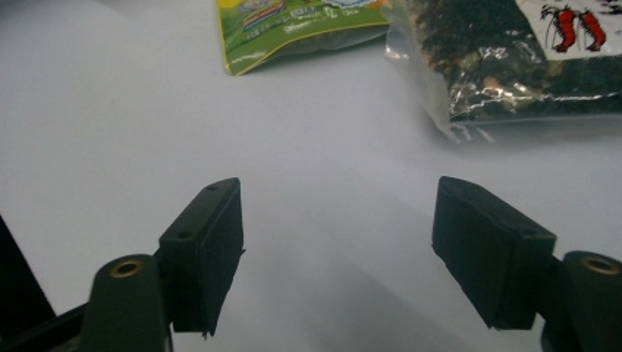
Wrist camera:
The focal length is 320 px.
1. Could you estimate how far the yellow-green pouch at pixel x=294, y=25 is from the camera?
Around 21.8 centimetres
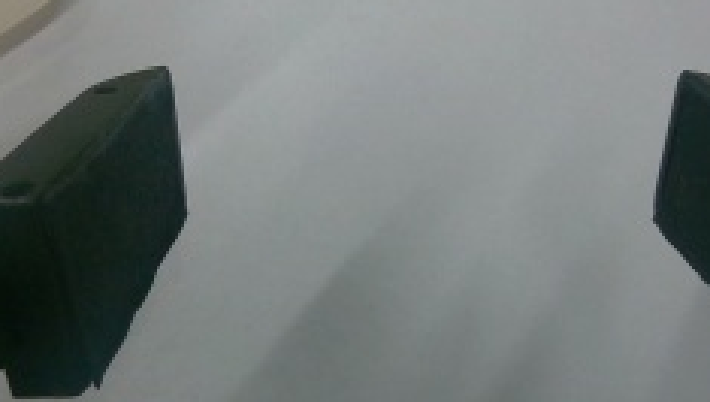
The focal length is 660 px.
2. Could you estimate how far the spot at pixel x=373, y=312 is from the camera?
Around 13.0 centimetres
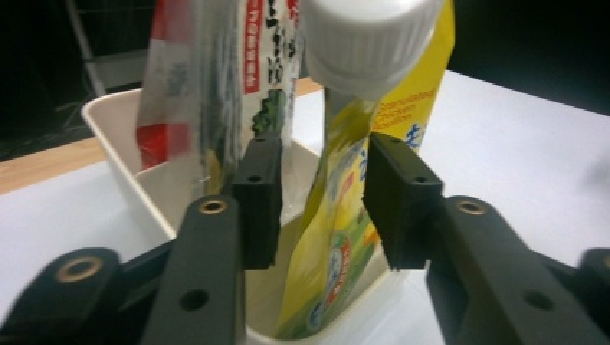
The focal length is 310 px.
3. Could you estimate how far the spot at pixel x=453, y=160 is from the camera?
Around 37.0 centimetres
